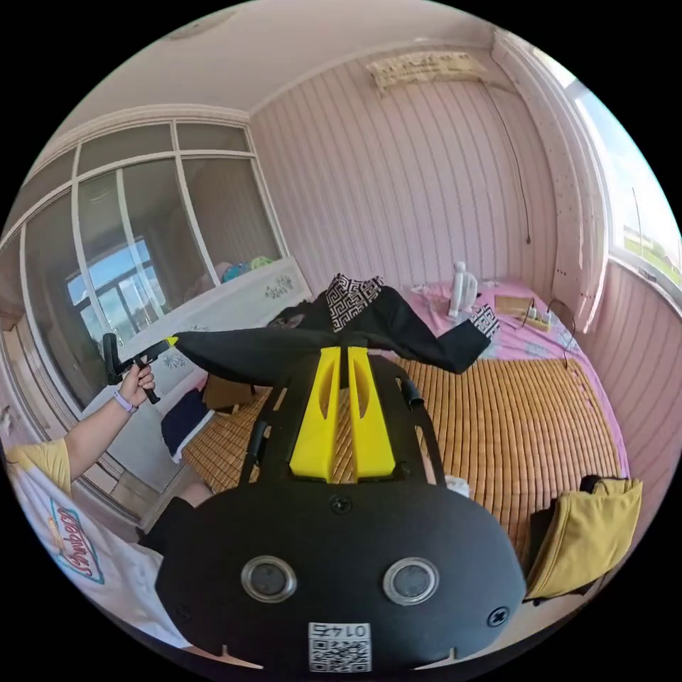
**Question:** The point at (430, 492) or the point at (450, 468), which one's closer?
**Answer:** Out of the point at (450, 468) and the point at (430, 492), closest to the camera is the point at (430, 492).

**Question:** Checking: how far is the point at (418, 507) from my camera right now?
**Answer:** Measured from the camera, the point at (418, 507) is 4.2 cm away.

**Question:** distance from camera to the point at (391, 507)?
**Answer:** The camera's distance to the point at (391, 507) comes out to 4.3 cm.

